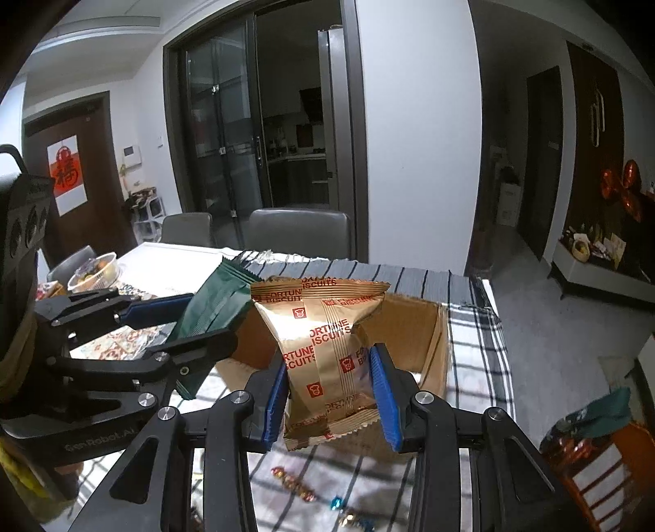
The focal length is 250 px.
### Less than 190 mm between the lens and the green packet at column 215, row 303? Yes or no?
yes

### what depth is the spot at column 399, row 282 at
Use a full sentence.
The depth of the spot at column 399, row 282 is 577 mm.

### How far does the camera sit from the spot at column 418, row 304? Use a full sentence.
The distance from the camera to the spot at column 418, row 304 is 278 mm.

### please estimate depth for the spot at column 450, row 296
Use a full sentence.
From the viewpoint of this photo, the spot at column 450, row 296 is 516 mm away.

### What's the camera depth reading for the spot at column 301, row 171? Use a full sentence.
The depth of the spot at column 301, row 171 is 3287 mm.

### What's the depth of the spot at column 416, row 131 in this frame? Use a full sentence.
From the look of it, the spot at column 416, row 131 is 1032 mm from the camera.

